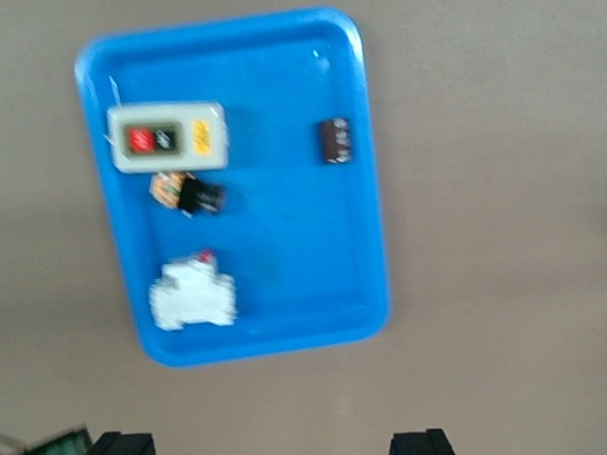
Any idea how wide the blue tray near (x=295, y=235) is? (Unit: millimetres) 263 millimetres.
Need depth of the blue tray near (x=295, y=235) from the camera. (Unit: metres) 0.566 metres.
